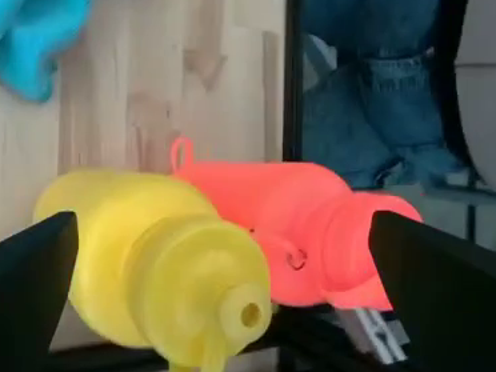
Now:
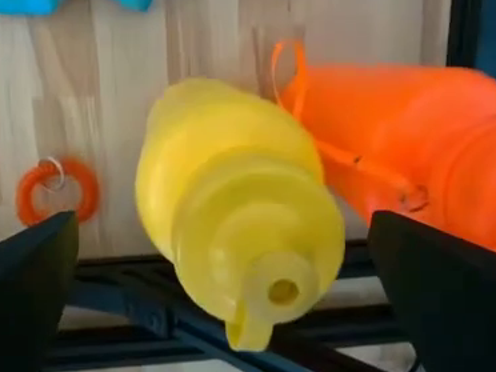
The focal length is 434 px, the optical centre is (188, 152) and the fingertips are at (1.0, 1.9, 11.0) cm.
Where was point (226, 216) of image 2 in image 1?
[186, 264]
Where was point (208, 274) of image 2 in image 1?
[173, 318]
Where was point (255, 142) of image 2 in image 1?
[187, 209]
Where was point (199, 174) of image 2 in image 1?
[147, 237]
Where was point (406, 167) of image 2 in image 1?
[288, 235]
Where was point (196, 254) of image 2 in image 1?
[163, 301]
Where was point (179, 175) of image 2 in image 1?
[118, 242]
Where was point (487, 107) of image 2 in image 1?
[332, 191]
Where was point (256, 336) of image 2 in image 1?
out of view
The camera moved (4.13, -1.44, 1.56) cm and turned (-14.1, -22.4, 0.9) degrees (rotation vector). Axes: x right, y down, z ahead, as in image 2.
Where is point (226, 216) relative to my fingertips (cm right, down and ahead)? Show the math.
Same point in image 1: (186, 264)
Lens distortion: small
With the camera's turn undone = (186, 264) rotated by (14.1, 22.4, -0.9) degrees = (363, 156)
Shift in x = 363 − 226 = 137 px
Pixels from centre = 363 − 188 = 175 px
Depth = (focal length × move right − pixels from centre × move ahead) ÷ shift = (434 × 4.13 − 175 × 1.56) ÷ 137 = (1792.42 − 273) ÷ 137 = 1519.42 ÷ 137 = 11.1 cm
Right of the camera = (x − centre x) × depth ÷ focal length = (226 − 188) × 11.1 ÷ 434 = 1.0 cm
Down from the camera = (y − centre y) × depth ÷ focal length = (216 − 152) × 11.1 ÷ 434 = 1.6 cm
From the fingertips = (right, down, depth) − fingertips = (1.0, 1.6, 11.1) − (1.0, 1.9, 11.0) = (0.0, -0.3, 0.1) cm
If I closed now, would that point be between the fingertips? yes
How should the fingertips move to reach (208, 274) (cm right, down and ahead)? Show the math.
Same point in image 1: (173, 318)
Lens distortion: small
With the camera's turn undone = (173, 318) rotated by (14.1, 22.4, -0.9) degrees = (348, 208)
Shift in x = 348 − 208 = 140 px
Pixels from centre = 348 − 188 = 160 px
Depth = (focal length × move right − pixels from centre × move ahead) ÷ shift = (434 × 4.13 − 160 × 1.56) ÷ 140 = (1792.42 − 249.6) ÷ 140 = 1542.82 ÷ 140 = 11.0 cm
Right of the camera = (x − centre x) × depth ÷ focal length = (208 − 188) × 11.0 ÷ 434 = 0.5 cm
Down from the camera = (y − centre y) × depth ÷ focal length = (274 − 152) × 11.0 ÷ 434 = 3.1 cm
From the fingertips = (right, down, depth) − fingertips = (0.5, 3.1, 11.0) − (1.0, 1.9, 11.0) = (-0.5, 1.2, 0.0) cm
If I closed now, would that point be between the fingertips? maybe
